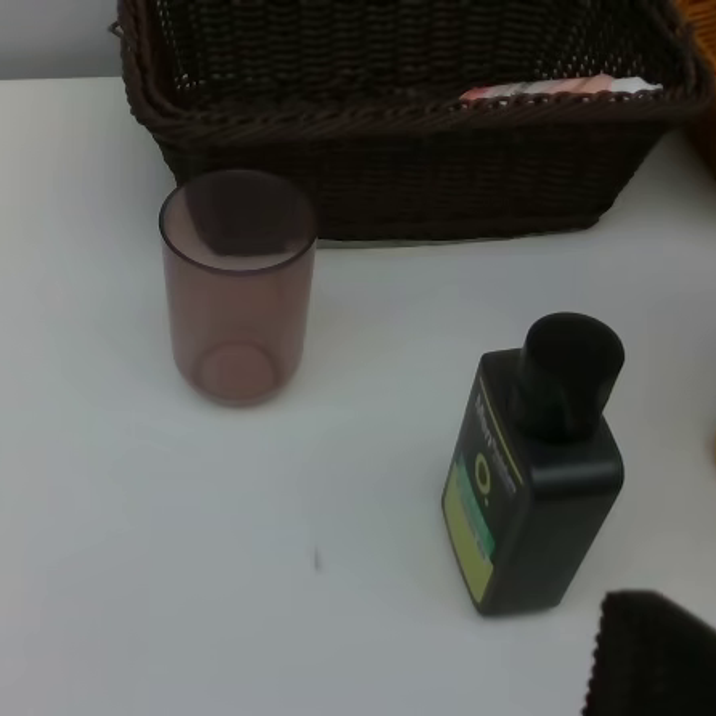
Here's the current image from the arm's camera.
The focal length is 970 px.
Q1. I'd like the real length of the cup seen at (238, 284), please.
a: 4 in
b: 9 in
c: 38 in
d: 19 in
A1. a

Q2. For a 2 in opening, is the cup seen at (238, 284) narrow enough?
a: No
b: Yes
A2. a

Q3. The cup seen at (238, 284) and the dark basket seen at (413, 169): which of them is farther from the lens?
a: the cup
b: the dark basket
A3. b

